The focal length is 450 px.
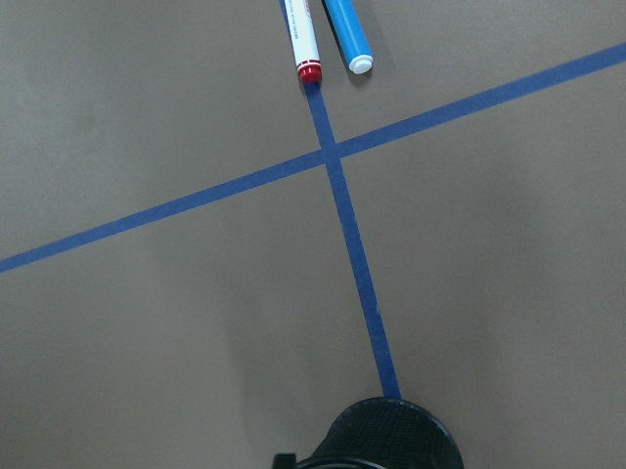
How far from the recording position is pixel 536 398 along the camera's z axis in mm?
243

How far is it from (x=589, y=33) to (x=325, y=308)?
216 mm

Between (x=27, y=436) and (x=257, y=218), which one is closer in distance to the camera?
(x=257, y=218)

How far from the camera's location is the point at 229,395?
298 mm

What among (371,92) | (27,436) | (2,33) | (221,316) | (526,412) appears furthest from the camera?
(2,33)

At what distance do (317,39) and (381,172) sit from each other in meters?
0.10

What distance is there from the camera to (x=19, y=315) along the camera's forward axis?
1.176ft

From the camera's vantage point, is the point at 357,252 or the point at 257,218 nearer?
the point at 357,252

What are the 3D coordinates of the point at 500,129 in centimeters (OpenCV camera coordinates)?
(10.7, -5.9, 25.8)

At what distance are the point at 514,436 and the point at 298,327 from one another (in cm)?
13.6

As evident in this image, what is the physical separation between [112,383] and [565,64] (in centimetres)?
35.9

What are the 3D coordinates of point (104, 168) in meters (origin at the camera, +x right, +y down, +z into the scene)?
(-0.158, -0.049, 0.341)

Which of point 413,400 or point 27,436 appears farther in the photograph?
point 27,436

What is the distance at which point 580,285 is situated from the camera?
24.0cm

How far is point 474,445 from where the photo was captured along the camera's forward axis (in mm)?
251

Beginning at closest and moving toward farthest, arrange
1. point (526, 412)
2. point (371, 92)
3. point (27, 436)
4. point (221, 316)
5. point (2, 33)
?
point (526, 412)
point (371, 92)
point (221, 316)
point (27, 436)
point (2, 33)

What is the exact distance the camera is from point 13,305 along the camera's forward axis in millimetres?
361

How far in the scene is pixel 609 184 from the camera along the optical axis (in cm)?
23.9

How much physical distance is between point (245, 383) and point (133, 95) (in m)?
0.23

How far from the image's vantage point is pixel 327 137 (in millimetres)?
289

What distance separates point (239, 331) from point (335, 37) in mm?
202

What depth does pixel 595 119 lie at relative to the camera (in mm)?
243

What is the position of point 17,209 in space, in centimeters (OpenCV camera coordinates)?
(-24.1, -1.9, 36.6)
